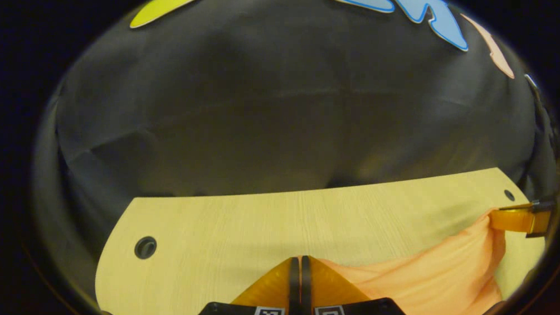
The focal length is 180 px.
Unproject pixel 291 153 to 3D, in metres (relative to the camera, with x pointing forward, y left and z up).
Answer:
(0.273, -0.017, 0.007)

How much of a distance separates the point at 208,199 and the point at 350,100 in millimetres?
306

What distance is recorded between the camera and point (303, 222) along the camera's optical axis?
0.245 m

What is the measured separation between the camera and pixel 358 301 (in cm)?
5.7

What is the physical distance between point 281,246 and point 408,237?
0.608 feet

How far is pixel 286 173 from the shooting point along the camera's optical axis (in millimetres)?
293

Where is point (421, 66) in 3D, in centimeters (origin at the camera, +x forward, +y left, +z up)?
(18.1, -21.5, 17.7)

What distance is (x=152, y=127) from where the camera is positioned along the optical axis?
0.805 feet

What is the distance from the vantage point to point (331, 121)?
244mm

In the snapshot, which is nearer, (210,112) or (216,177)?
(210,112)

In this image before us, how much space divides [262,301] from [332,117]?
248mm

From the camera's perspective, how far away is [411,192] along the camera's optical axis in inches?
10.21

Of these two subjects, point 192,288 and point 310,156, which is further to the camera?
point 310,156

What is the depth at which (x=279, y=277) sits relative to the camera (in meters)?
0.093

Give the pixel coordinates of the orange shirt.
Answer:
(431, 285)

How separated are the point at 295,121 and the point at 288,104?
0.094ft

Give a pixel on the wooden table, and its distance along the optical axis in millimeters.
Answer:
[253, 223], 251 millimeters

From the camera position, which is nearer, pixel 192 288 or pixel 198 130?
pixel 192 288

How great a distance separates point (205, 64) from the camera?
7.98 inches
